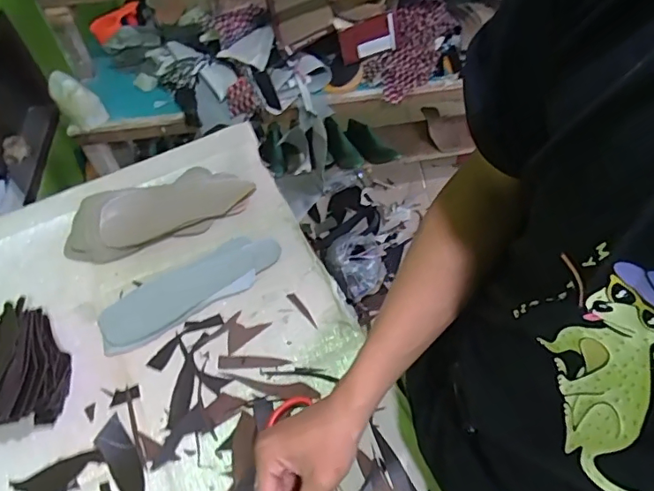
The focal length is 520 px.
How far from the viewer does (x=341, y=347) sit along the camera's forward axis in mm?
757

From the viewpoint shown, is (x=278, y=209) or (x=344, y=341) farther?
(x=278, y=209)

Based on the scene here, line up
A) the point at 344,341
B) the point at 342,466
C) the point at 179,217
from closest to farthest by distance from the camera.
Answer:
the point at 342,466, the point at 344,341, the point at 179,217

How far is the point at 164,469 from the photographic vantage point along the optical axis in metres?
0.668

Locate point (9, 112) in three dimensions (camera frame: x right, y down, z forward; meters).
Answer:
(-1.058, -0.442, 1.718)

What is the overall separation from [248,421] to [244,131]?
21.62 inches

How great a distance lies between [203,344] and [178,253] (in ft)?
0.568

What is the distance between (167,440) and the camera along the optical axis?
0.688 metres

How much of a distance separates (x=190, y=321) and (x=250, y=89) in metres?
0.602

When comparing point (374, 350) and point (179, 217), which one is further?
point (179, 217)

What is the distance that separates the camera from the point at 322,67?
1.218 meters

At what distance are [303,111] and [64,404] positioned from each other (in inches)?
30.97

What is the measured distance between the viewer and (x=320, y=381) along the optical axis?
0.726 meters

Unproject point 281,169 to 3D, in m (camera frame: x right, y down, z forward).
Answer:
(-0.137, -0.226, 1.541)

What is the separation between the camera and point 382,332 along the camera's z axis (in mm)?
476

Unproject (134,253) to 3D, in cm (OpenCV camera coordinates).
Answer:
(-31.6, 1.4, 84.6)

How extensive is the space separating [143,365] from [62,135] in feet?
4.618

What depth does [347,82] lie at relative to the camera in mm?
1211

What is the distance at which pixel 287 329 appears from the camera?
0.777 m

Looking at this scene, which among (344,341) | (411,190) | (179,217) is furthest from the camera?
(411,190)

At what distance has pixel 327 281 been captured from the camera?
816 millimetres

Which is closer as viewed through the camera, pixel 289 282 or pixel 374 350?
pixel 374 350

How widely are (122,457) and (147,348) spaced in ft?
0.509
